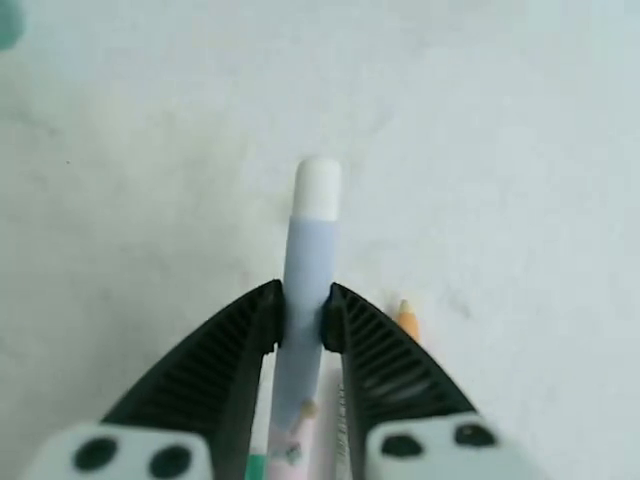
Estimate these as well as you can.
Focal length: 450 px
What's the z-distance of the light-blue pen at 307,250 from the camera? 13 cm
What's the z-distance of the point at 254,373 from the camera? 11 cm
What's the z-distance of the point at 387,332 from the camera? 11 cm
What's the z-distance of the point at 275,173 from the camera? 22 cm
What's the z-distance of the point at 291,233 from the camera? 13 cm
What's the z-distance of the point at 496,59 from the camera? 28 cm
